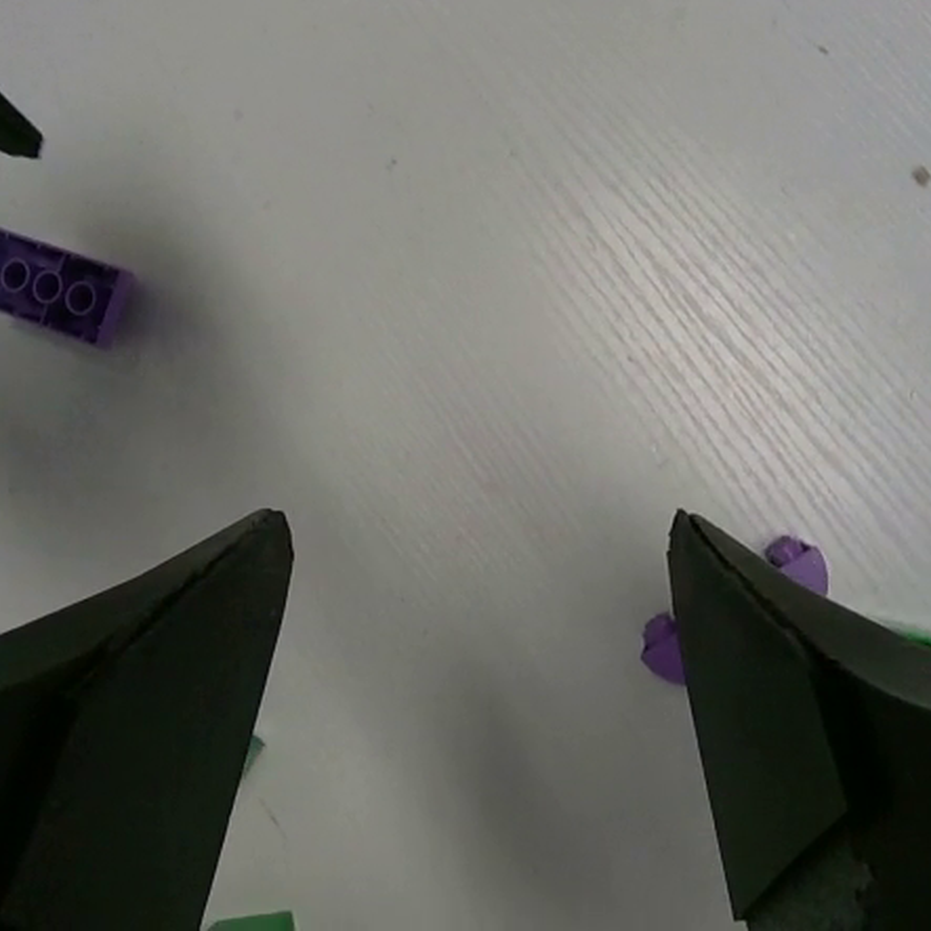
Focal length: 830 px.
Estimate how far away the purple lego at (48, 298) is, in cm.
33.0
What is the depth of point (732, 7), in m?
0.290
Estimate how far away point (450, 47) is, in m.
0.311
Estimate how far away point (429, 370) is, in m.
0.306
